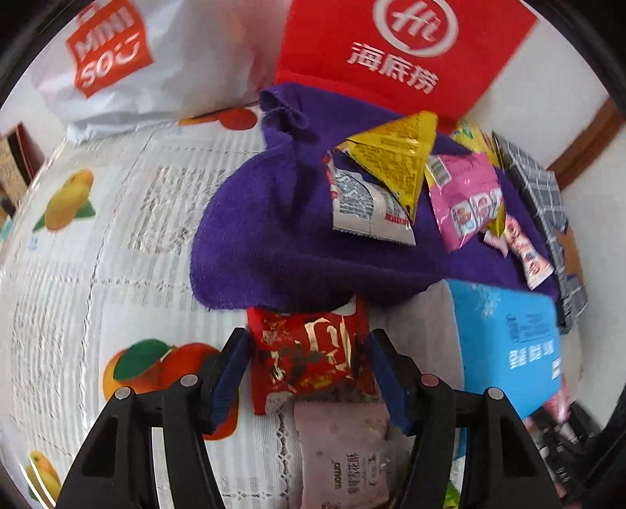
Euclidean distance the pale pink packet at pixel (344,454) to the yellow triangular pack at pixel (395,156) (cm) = 17
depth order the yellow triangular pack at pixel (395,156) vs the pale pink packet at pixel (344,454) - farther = yellow triangular pack
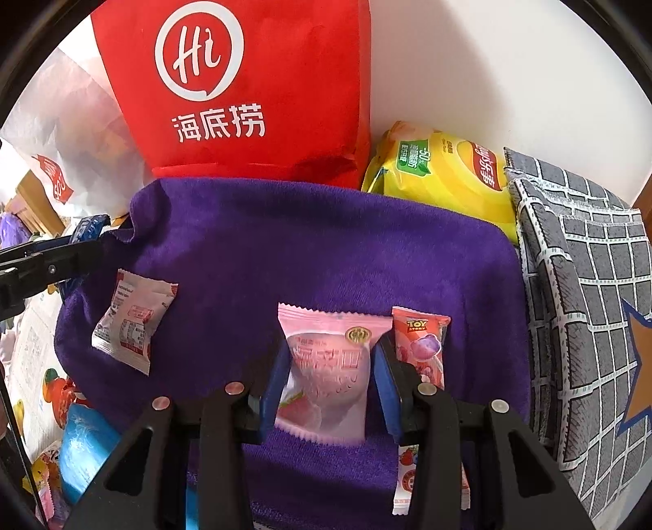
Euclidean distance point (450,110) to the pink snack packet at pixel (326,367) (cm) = 26
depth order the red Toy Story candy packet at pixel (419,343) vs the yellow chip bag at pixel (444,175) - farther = yellow chip bag
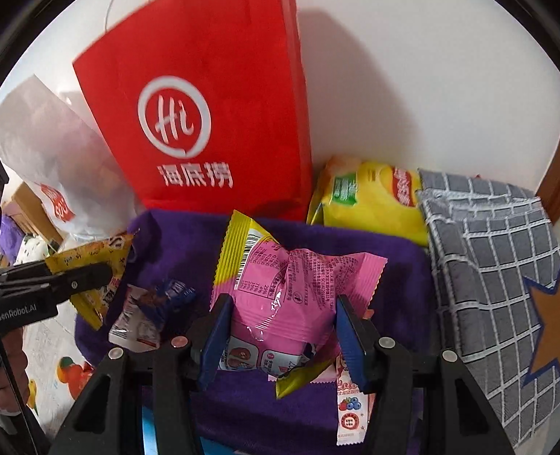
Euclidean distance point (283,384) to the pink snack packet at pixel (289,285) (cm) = 6
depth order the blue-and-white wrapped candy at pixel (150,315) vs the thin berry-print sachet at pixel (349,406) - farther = blue-and-white wrapped candy
